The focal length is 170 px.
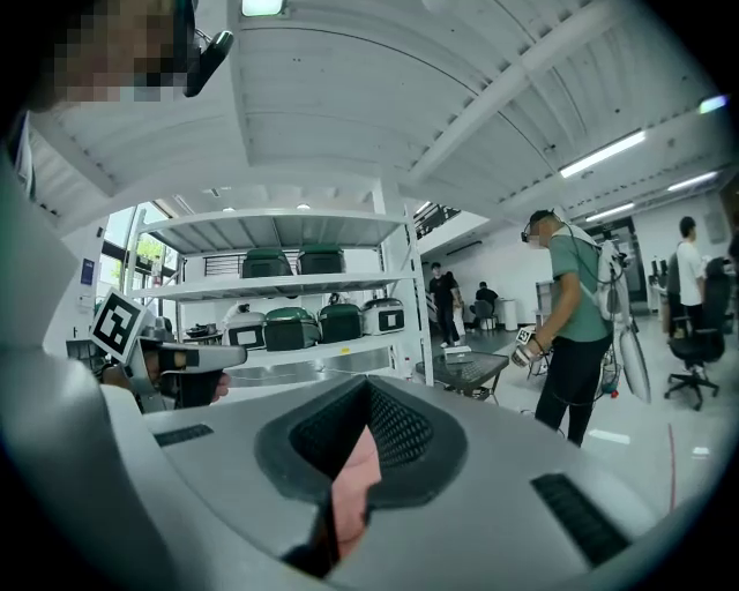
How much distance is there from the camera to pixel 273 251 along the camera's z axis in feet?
3.399

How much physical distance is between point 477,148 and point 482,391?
2548 mm

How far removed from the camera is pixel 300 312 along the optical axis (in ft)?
3.293

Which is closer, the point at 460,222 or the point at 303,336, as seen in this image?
the point at 303,336

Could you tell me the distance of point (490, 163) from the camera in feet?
5.469

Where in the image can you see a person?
(575, 306)

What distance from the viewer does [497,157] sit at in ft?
5.052

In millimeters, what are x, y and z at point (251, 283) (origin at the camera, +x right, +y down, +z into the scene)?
(-626, -43, 807)

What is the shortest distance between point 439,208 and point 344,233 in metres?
4.044

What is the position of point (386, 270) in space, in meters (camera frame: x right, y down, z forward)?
(0.161, -0.212, 1.734)

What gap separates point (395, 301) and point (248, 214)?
1134 millimetres

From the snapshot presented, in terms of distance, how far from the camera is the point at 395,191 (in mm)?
1772

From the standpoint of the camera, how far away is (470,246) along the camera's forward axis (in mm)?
4318

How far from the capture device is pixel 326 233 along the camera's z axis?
1299 millimetres

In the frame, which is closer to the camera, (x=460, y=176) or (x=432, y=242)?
(x=460, y=176)

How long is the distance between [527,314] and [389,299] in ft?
12.549

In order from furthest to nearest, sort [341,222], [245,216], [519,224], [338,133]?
1. [519,224]
2. [338,133]
3. [341,222]
4. [245,216]

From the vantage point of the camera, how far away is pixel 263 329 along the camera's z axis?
36.74 inches
